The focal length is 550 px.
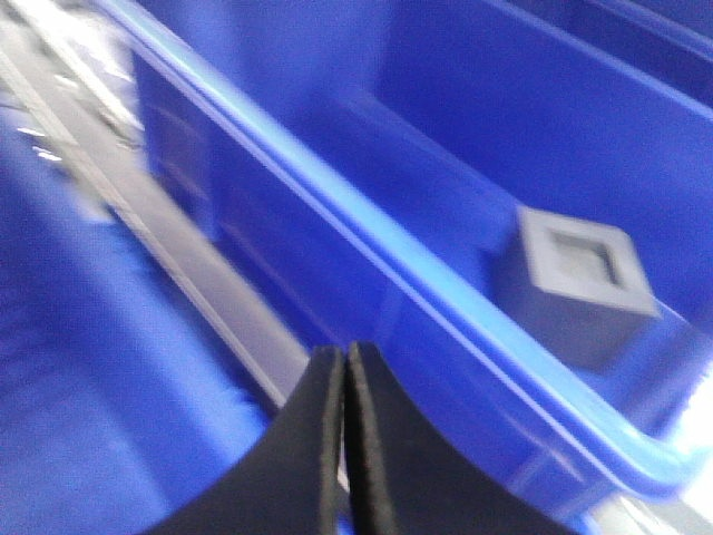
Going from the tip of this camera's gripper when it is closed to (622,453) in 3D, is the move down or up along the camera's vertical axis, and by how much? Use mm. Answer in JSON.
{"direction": "down", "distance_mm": 51}

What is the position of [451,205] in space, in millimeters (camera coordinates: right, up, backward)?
(111, 39, -567)

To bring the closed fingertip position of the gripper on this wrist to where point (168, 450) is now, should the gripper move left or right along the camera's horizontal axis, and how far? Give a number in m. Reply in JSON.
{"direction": "left", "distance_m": 0.105}

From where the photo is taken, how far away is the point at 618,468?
0.215m

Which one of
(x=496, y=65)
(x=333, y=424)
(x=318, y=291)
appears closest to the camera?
(x=333, y=424)

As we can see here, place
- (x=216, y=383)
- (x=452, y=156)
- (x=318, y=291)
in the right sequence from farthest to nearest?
(x=452, y=156) > (x=318, y=291) > (x=216, y=383)

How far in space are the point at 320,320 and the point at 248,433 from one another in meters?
0.096

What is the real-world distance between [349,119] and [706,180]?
0.364 meters

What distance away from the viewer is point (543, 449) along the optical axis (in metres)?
0.262

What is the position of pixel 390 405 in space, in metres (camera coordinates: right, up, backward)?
(0.008, -0.027, -0.090)

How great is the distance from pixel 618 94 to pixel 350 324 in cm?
32.4

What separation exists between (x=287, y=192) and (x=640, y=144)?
1.092ft

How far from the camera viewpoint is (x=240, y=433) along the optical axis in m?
0.254

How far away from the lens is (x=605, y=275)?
43.4 centimetres

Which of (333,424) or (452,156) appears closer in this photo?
(333,424)

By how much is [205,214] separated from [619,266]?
1.075 feet

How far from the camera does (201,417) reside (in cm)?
25.6

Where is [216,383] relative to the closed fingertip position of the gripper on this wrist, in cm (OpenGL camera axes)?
(-6.1, -3.6, -13.9)

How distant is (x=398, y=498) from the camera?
0.065 meters

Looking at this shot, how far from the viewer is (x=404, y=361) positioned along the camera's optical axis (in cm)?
31.5

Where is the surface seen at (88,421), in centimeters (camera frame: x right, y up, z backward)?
(-16.0, -11.2, -34.7)

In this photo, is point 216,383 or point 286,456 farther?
point 216,383

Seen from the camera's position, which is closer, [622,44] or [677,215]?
[677,215]

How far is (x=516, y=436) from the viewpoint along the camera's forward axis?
27.2cm

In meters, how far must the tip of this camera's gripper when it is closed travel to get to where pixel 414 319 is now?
0.171

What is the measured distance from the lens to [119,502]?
1.040 ft

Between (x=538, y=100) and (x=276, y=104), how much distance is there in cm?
26.8
